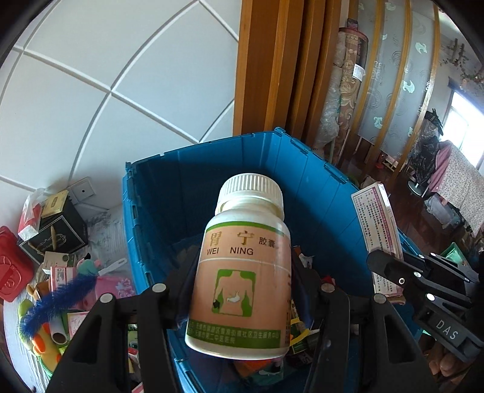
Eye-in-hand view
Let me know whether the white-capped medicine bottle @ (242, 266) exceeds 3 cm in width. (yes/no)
Yes.
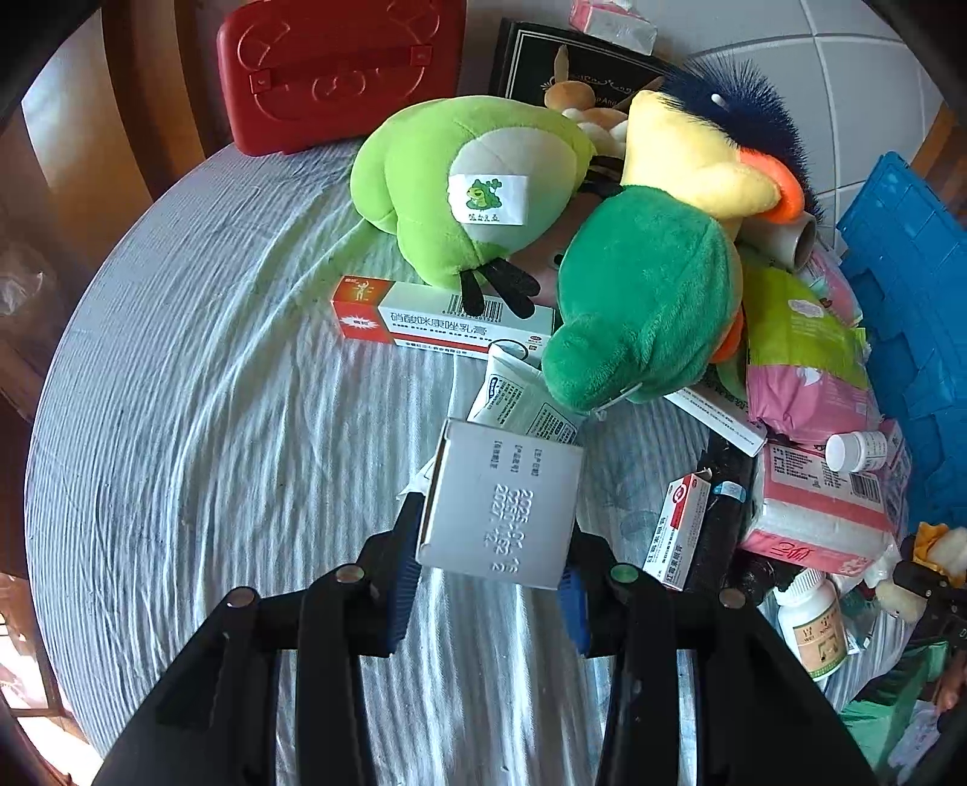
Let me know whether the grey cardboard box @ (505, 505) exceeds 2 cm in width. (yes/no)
Yes.
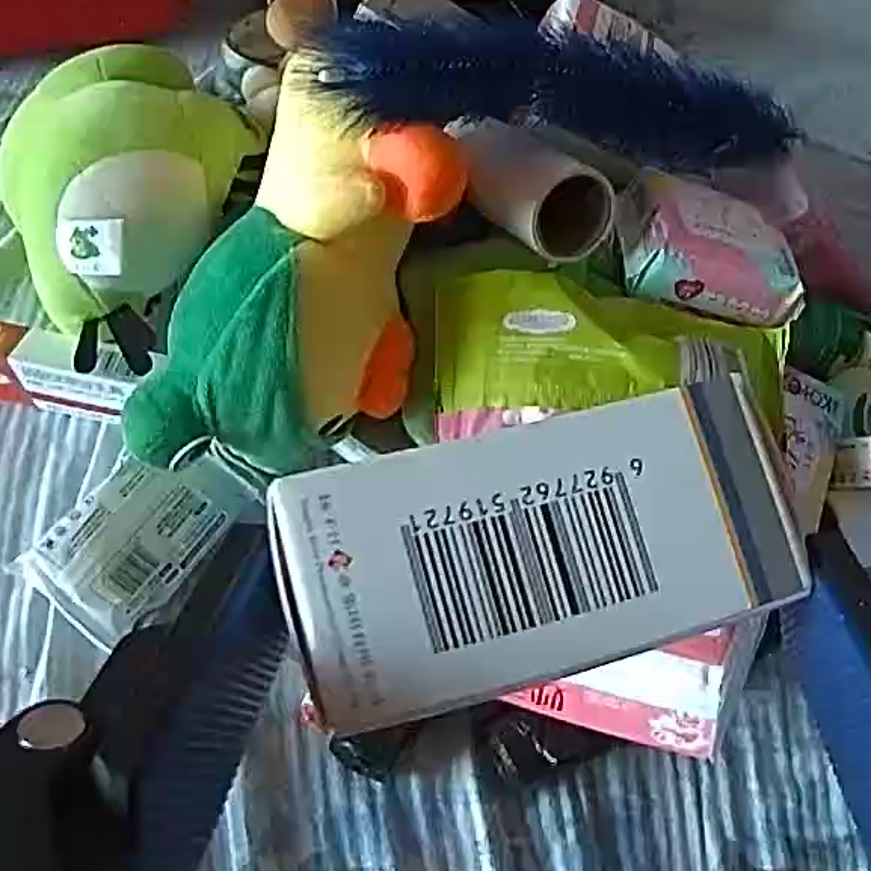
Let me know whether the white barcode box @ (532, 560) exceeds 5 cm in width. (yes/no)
No.
